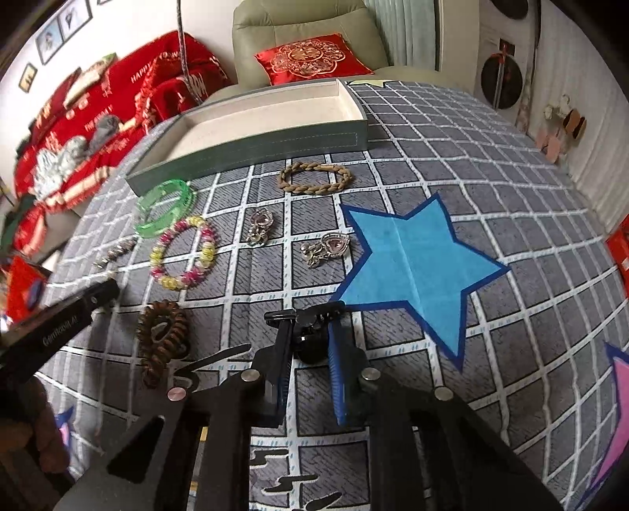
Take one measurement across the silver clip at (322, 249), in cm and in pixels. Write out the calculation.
True span ≈ 3.4 cm
Endpoints: (304, 257), (349, 238)
Span in the image = √((349 - 304)² + (257 - 238)²) = 49 px
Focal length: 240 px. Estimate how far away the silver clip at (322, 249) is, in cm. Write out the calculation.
Distance = focal length · true span / span in the image = 240 · 3.4 / 49 = 16.7 cm
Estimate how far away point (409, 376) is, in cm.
11.1
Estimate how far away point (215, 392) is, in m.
0.066
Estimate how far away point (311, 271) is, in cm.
15.5
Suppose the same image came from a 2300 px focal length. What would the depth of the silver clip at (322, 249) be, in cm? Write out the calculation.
Distance = focal length · true span / span in the image = 2300 · 3.4 / 49 = 159.6 cm
